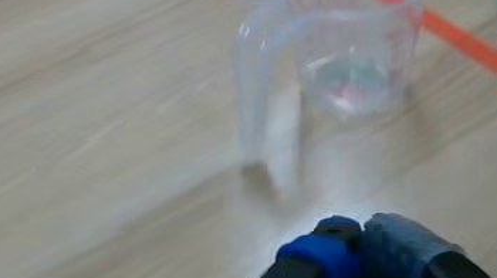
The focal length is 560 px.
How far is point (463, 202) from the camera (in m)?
0.33
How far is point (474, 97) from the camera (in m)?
0.38
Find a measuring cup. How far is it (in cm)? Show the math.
Position in the image: (352, 41)
Opposite edges: (235, 49), (416, 40)
Apparent size = √((416 - 235)² + (49 - 40)²) = 181 px
Real size ≈ 10.9 cm
Distance = focal length · real size / apparent size = 560 · 10.9 / 181 = 33.7 cm
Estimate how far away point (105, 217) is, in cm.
33.4
